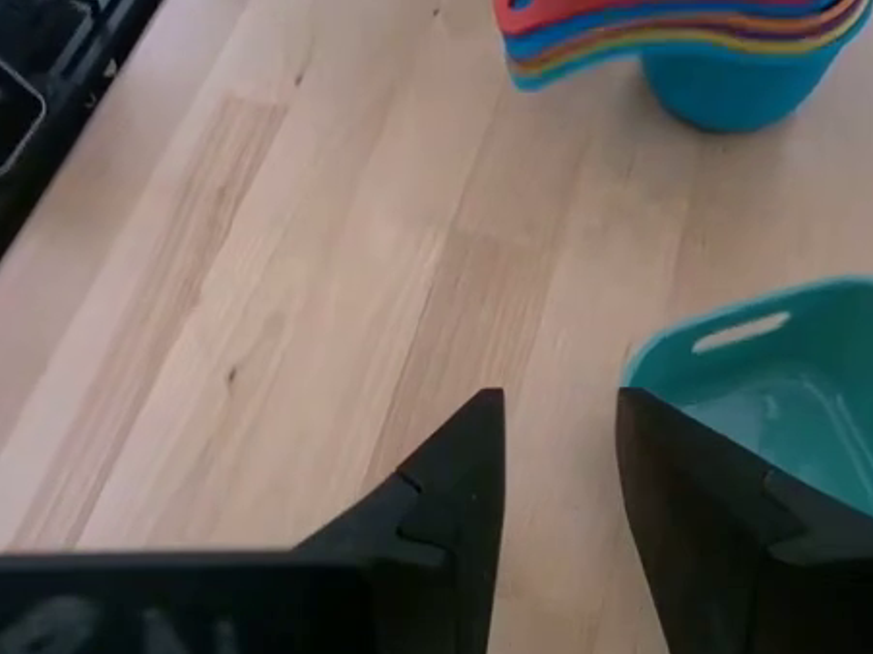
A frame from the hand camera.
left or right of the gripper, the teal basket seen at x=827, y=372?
right

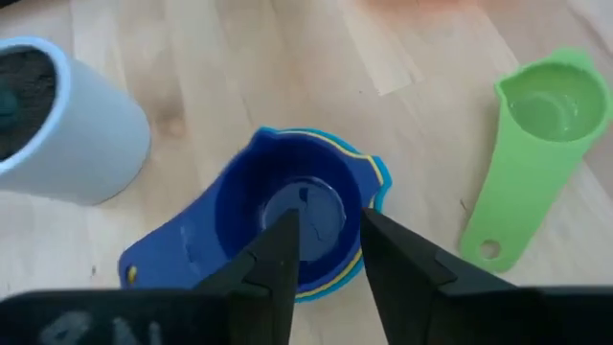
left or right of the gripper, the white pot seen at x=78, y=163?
left

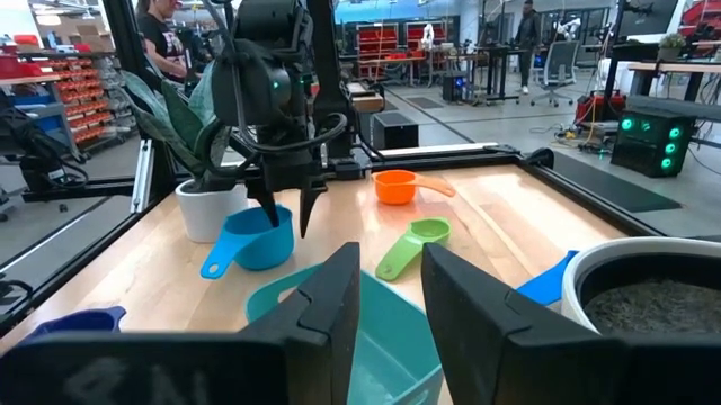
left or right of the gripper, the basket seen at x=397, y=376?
right

